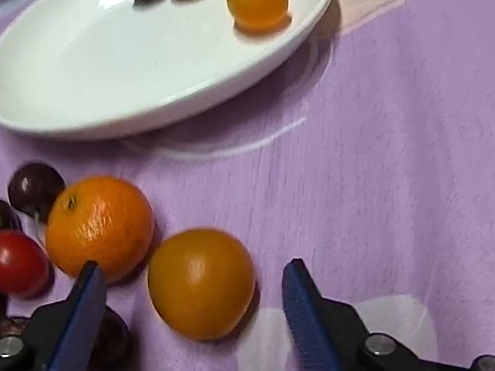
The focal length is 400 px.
(1) In the picture, is the mandarin further left or further right than the smooth orange fruit at pixel x=201, y=283?
Solution: left
(2) Is the smooth orange fruit at pixel x=201, y=283 too wide for the jaws at an opening of 7 cm? Return a boolean.
Solution: false
